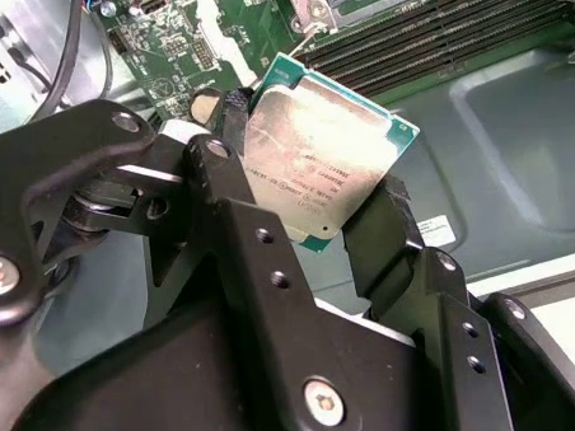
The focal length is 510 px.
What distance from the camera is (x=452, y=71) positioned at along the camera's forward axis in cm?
27.3

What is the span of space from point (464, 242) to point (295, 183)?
8.2cm

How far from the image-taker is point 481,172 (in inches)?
8.63

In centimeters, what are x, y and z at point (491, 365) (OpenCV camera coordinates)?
(3.6, 2.6, 9.1)

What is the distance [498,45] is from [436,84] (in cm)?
3.6

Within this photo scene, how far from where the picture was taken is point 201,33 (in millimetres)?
260

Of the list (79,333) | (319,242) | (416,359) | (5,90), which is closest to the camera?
(416,359)

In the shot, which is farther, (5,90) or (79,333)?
(79,333)

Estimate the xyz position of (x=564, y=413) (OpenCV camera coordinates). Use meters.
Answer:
(0.050, 0.036, 0.095)

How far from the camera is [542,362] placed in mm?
102

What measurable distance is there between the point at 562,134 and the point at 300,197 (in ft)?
0.45

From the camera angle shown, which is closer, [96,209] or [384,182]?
[96,209]

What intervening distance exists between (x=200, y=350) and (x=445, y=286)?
0.208 feet

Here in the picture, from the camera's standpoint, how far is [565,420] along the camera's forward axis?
0.310 feet

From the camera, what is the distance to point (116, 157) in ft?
0.33

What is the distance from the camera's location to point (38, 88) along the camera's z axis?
263mm

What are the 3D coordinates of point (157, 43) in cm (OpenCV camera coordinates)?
(-7.0, -9.2, 26.3)

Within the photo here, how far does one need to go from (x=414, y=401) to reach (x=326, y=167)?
0.08 metres

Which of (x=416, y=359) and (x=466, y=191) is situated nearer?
(x=416, y=359)

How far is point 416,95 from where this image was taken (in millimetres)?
282

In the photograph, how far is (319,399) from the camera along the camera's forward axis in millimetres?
65

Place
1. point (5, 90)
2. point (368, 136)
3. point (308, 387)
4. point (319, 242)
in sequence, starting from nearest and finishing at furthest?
1. point (308, 387)
2. point (368, 136)
3. point (319, 242)
4. point (5, 90)

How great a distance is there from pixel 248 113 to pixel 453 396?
0.09 meters
